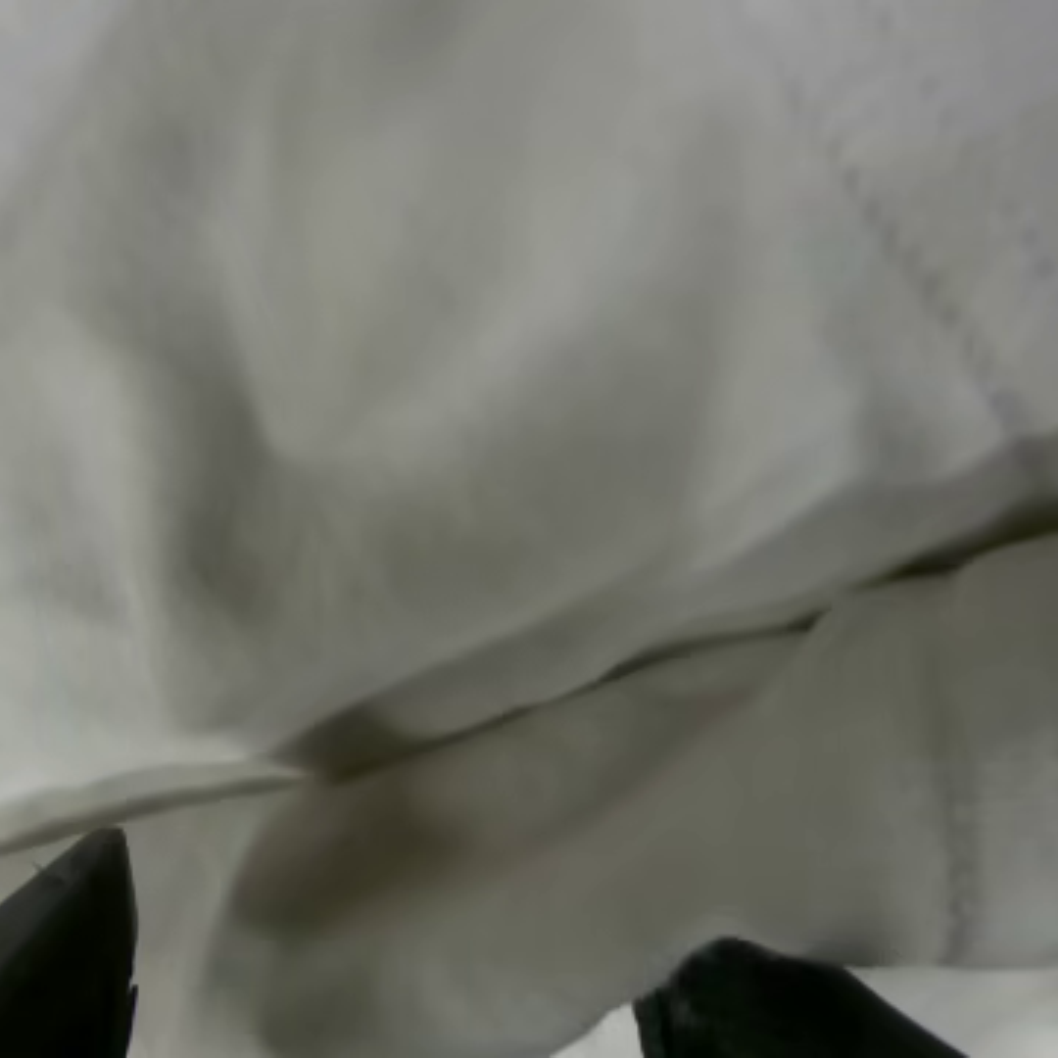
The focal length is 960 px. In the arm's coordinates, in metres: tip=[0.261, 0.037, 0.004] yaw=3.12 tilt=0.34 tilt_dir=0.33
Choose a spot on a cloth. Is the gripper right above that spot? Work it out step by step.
Cloth: at (157, 386)
Going straight down, the gripper lands at: (440, 774)
Gap right in the picture ≈ -0.031 m
Gap up in the picture ≈ 0.041 m
Picture right, in the arm's axes = (cos(yaw), sin(yaw)) = (cos(3.12), sin(3.12)) = (-1.000, 0.022)
Picture up, in the arm's axes = (-sin(yaw), cos(yaw)) = (-0.022, -1.000)
Move = gap right × picture right + gap up × picture up = -0.031 × (-1.000, 0.022) + 0.041 × (-0.022, -1.000) = (0.030, -0.042) m
Target = tip + move = (0.261, 0.037) + (0.030, -0.042) = (0.291, -0.005) m
Length of the move = √(0.030² + (-0.042)²) = 0.052 m
Lined up (within 0.02 m)? 0.052 ≥ 0.02, so no
